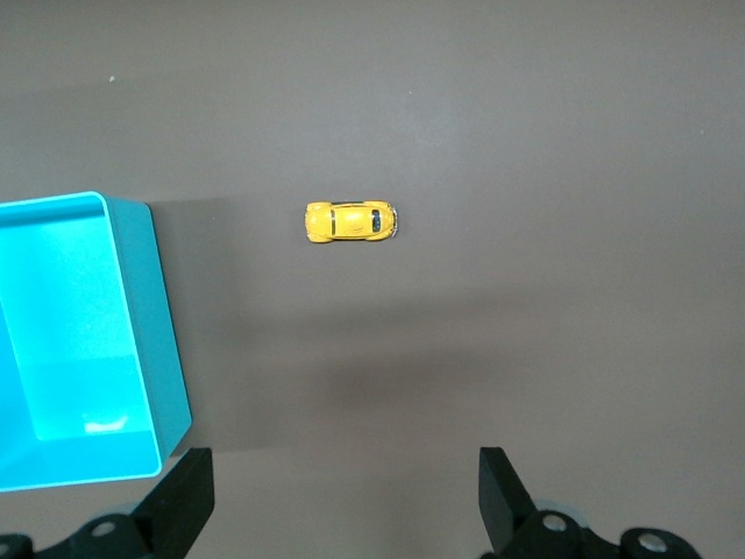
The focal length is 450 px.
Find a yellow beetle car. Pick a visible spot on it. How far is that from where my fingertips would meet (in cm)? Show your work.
Where the fingertips would meet: pixel (347, 455), depth ≈ 16.4 cm
Yellow beetle car: pixel (370, 220), depth ≈ 52.0 cm
Forward = object depth − fingertip depth = 52.0 − 16.4 = 35.6 cm
Right of the fingertips ≈ 0.4 cm
Down from the fingertips ≈ -13.6 cm
Total distance = √(forward² + right² + down²) = √(35.6² + 0.4² + (-13.6)²) = 38.1 cm
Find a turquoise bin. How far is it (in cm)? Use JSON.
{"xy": [94, 404], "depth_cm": 60.6}
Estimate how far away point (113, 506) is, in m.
0.633
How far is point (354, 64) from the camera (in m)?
0.520
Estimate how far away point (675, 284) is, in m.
0.551
